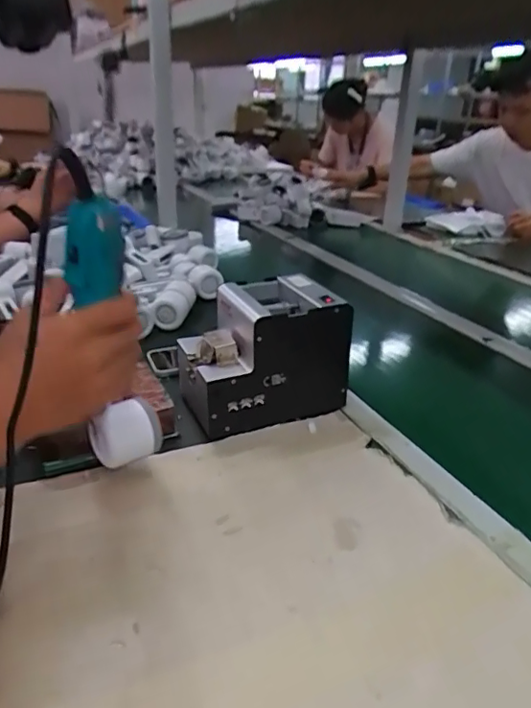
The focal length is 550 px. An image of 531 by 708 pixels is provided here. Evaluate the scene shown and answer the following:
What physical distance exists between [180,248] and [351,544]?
2.543ft

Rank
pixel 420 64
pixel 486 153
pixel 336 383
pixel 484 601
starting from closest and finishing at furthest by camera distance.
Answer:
pixel 484 601 < pixel 336 383 < pixel 420 64 < pixel 486 153

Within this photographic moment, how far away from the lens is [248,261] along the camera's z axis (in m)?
1.690

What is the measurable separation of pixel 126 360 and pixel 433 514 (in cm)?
31.8

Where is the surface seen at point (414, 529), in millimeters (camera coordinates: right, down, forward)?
(136, 160, 502)

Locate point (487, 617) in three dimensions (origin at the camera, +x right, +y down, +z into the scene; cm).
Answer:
(16.8, 19.9, 41.5)

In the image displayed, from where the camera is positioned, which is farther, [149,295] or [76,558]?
[149,295]

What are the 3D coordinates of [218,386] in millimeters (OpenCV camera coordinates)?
(-52, 35, 600)

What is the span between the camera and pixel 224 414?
0.619 meters

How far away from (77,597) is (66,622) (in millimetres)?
23

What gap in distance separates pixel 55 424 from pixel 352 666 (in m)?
0.290

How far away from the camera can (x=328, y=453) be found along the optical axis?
614 millimetres

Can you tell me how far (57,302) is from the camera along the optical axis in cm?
44.5

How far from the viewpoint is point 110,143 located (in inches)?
79.22

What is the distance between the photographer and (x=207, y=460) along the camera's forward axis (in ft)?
1.954

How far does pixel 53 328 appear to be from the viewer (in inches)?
16.00

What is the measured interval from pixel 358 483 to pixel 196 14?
0.668m

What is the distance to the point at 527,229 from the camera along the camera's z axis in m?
1.474

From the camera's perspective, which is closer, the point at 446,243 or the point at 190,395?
the point at 190,395

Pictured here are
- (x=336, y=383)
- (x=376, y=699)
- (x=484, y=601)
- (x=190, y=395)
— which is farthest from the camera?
(x=190, y=395)

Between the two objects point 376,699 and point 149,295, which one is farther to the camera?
point 149,295

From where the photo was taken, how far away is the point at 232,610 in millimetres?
433

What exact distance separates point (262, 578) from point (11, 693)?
0.643 ft
